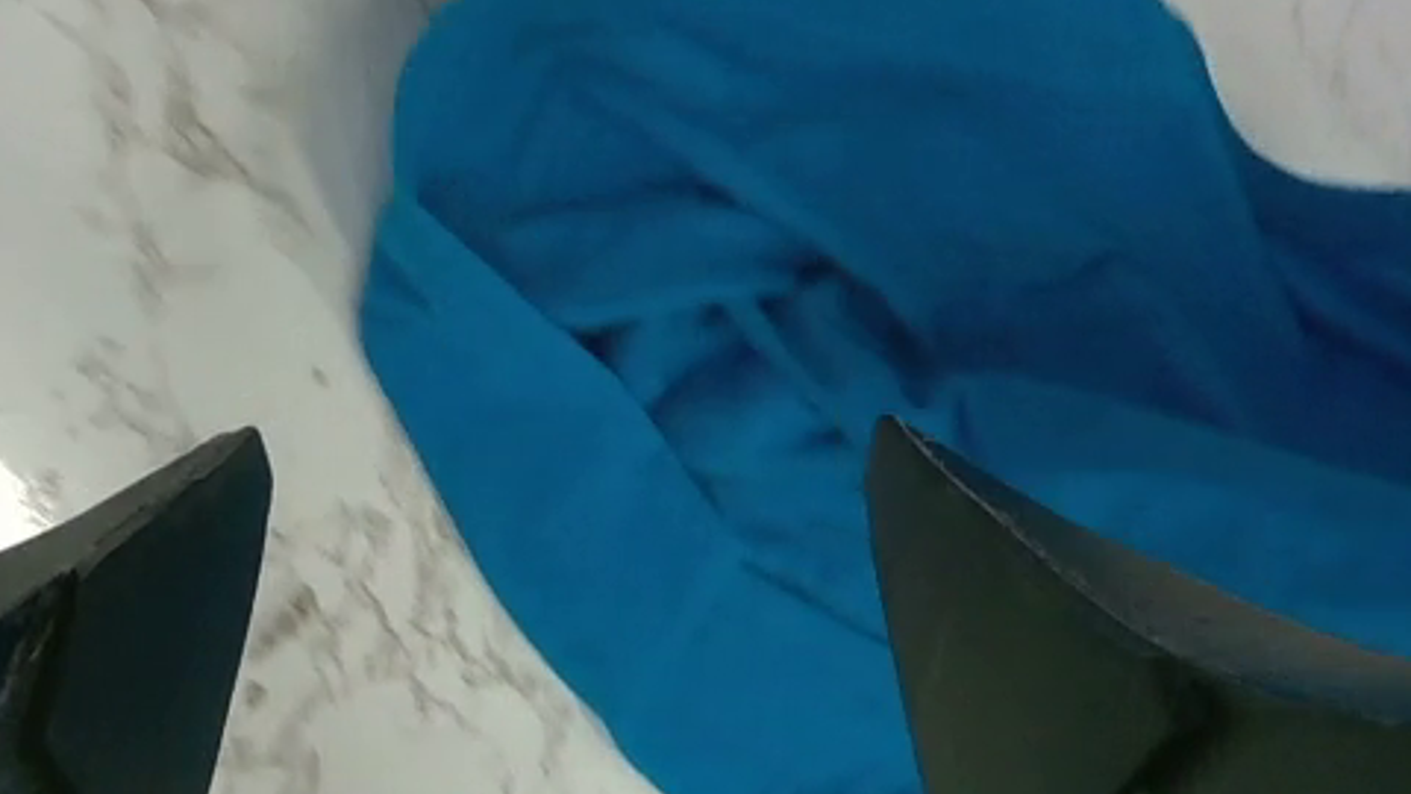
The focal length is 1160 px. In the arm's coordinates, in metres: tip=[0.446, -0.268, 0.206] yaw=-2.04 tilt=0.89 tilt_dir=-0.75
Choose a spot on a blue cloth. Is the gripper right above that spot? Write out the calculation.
Blue cloth: at (824, 127)
Spot straight below the gripper: (357, 354)
Gap right in the image: about 0.141 m
Gap up in the image: about 0.066 m
Image right, in the arm's axes = (cos(yaw), sin(yaw)) = (cos(-2.04), sin(-2.04)) = (-0.452, -0.892)
Image up, in the arm's axes = (-sin(yaw), cos(yaw)) = (0.892, -0.452)
Move = gap right * image right + gap up * image up = 0.141 * (-0.452, -0.892) + 0.066 * (0.892, -0.452) = (-0.005, -0.156) m
Goal = tip + move = (0.446, -0.268) + (-0.005, -0.156) = (0.441, -0.424) m
Length of the move = sqrt((-0.005)^2 + (-0.156)^2) = 0.156 m
Lined up (within 0.02 m)? 0.156 >= 0.02, so no
